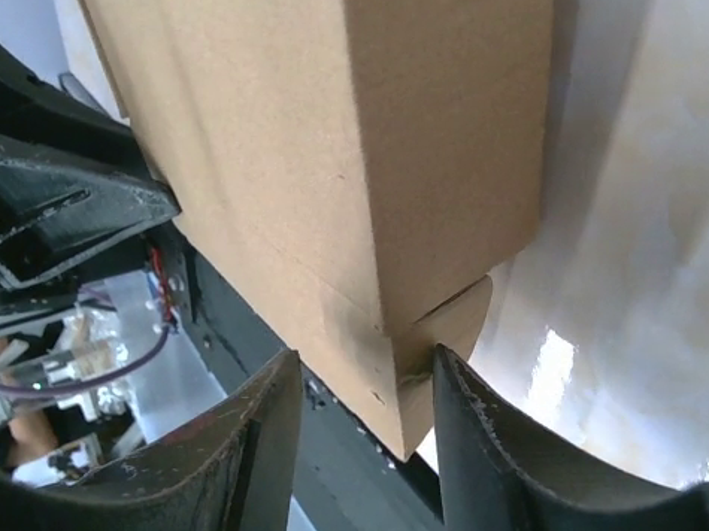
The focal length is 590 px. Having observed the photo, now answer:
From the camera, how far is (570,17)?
125 mm

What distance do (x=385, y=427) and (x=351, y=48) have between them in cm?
10.2

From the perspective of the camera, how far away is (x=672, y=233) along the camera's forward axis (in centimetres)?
11.9

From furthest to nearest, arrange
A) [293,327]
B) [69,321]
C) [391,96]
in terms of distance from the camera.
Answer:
[69,321], [293,327], [391,96]

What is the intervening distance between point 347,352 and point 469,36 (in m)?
0.09

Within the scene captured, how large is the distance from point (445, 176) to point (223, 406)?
0.06 meters

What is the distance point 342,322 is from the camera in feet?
0.47

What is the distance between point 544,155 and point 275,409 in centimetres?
8.9

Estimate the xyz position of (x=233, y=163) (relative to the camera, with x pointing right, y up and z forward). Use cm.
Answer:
(-3.3, 2.8, 16.1)

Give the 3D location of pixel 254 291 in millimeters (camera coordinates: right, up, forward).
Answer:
(-35, -9, 207)

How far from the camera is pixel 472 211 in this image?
0.405 feet

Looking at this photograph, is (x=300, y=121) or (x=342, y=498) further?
(x=342, y=498)

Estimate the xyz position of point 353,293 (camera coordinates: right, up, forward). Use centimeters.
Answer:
(0.0, -0.6, 13.0)

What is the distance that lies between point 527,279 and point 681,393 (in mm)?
48

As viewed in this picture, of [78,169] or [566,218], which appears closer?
[566,218]

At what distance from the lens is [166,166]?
0.771ft

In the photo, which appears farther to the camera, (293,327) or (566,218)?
(293,327)

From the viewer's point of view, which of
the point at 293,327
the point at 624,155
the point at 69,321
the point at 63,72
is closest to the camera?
the point at 624,155

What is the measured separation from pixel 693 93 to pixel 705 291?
0.04 meters

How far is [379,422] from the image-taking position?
15.9 centimetres

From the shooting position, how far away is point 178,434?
9.2cm

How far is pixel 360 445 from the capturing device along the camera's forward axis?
0.28 m

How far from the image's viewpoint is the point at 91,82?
564mm
